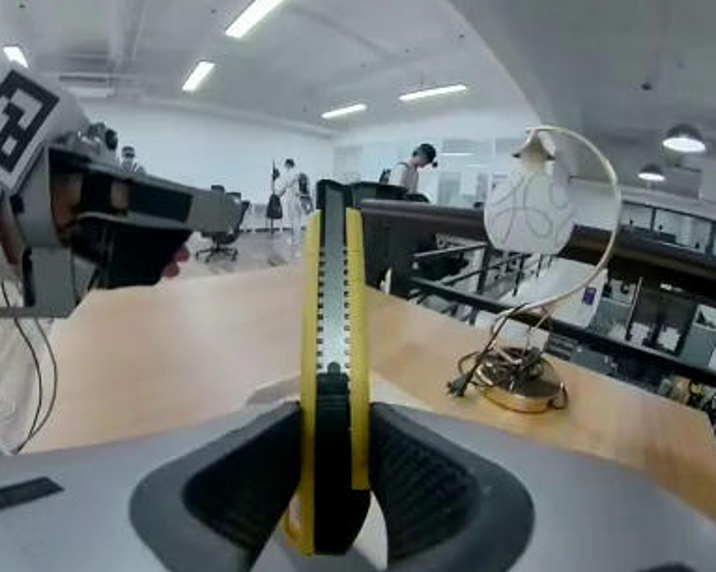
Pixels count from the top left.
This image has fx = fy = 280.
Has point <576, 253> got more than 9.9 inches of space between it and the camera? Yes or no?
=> Yes.
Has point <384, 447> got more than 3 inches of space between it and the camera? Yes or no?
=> Yes.
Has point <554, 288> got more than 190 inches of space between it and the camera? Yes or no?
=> No.
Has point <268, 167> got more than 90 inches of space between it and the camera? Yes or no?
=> Yes.
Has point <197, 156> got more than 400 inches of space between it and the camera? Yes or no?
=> No.
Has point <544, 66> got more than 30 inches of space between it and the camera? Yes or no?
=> Yes.
